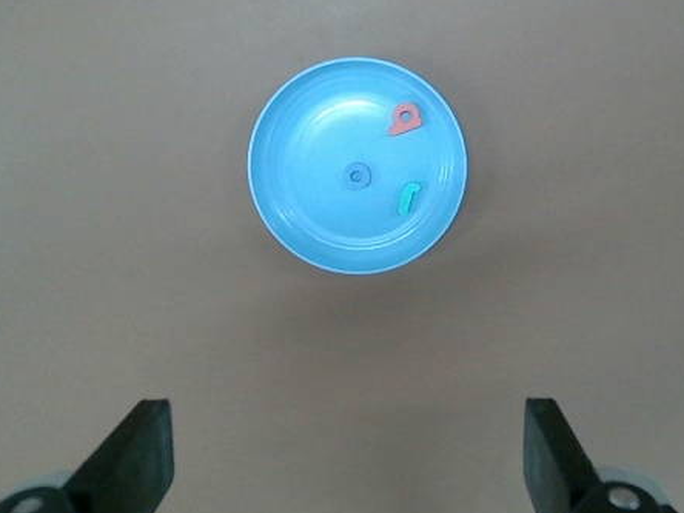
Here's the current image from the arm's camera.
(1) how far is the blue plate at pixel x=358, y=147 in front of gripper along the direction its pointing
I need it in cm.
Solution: approximately 39.9 cm
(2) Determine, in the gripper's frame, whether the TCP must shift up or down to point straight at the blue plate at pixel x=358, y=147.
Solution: up
